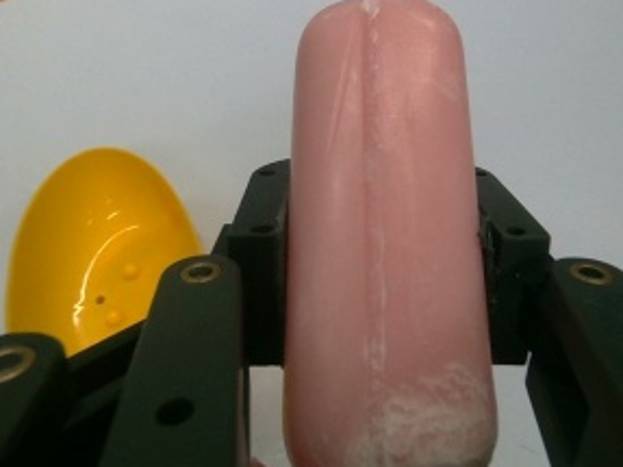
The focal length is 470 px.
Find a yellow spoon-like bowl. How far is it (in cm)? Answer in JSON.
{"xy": [107, 231], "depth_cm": 20.8}
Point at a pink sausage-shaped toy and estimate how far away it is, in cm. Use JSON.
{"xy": [387, 363], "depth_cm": 7.0}
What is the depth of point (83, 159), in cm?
19.9
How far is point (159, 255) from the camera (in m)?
0.213
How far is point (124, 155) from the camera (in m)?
0.201
